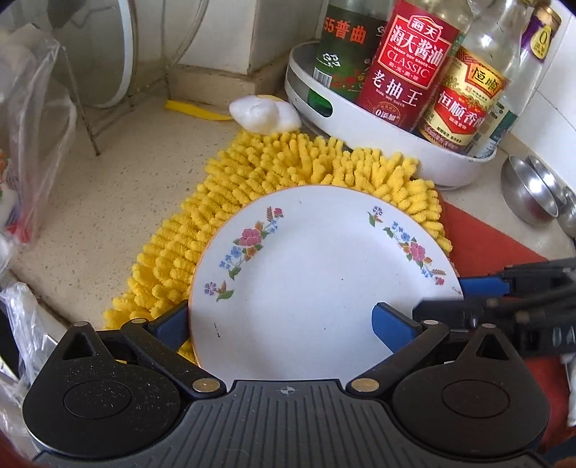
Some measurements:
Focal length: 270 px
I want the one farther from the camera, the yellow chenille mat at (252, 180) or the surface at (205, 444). The yellow chenille mat at (252, 180).
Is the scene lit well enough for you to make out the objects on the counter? Yes, the lighting is bright enough to see the objects on the counter clearly.
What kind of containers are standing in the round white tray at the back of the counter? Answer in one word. Bottles
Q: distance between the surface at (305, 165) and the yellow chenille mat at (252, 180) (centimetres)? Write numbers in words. Five centimetres.
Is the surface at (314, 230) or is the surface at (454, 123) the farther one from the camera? The surface at (454, 123).
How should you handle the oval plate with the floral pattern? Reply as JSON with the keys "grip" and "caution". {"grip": "hold it gently but firmly by the rim", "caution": "avoid squeezing hard or knocking it, as it could chip or break"}
